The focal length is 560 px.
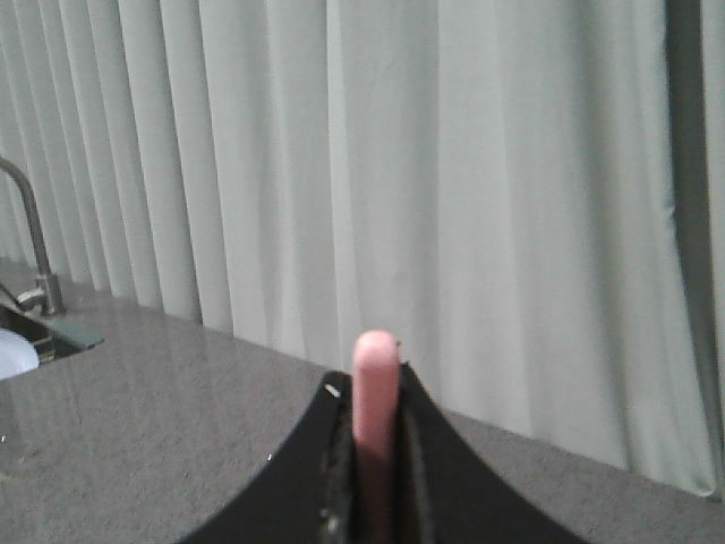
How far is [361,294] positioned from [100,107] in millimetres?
781

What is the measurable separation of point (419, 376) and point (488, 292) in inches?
7.01

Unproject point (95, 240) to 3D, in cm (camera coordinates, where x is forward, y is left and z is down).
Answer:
(138.1, 64.7, -4.4)

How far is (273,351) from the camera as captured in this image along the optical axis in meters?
1.01

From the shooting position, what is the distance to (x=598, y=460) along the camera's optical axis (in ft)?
2.17

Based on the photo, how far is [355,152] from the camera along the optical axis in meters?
0.77

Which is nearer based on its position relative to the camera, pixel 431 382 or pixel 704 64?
pixel 704 64

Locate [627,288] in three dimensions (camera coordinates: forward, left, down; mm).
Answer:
(603, -288, 32)

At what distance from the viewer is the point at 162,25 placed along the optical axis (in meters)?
1.01

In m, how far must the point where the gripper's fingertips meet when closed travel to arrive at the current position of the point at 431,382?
0.71

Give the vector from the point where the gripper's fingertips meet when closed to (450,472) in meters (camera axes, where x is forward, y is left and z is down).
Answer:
(-0.041, -0.009, -0.003)

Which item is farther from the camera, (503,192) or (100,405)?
(100,405)

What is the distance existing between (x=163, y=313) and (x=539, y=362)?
871 mm

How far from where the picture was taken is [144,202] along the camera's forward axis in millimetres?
1211

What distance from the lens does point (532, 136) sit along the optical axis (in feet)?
2.01

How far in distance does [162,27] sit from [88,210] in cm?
54.0

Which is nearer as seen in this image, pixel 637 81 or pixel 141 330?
pixel 637 81

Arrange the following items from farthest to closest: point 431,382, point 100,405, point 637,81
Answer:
point 100,405 > point 431,382 > point 637,81

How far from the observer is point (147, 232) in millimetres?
1231

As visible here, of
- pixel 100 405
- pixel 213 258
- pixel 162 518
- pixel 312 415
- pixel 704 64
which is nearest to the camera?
pixel 312 415

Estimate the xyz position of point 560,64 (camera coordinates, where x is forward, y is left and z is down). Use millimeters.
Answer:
(573, -205, -199)

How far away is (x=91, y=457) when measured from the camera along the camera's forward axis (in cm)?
72.2

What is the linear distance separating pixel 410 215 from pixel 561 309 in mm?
223

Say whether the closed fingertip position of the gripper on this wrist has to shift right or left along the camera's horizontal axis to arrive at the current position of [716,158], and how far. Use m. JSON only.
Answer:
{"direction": "right", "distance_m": 0.320}

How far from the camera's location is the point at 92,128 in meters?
1.25

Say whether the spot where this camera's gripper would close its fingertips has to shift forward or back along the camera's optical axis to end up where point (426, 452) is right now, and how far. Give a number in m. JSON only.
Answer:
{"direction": "back", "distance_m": 0.036}

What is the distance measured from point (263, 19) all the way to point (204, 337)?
593mm
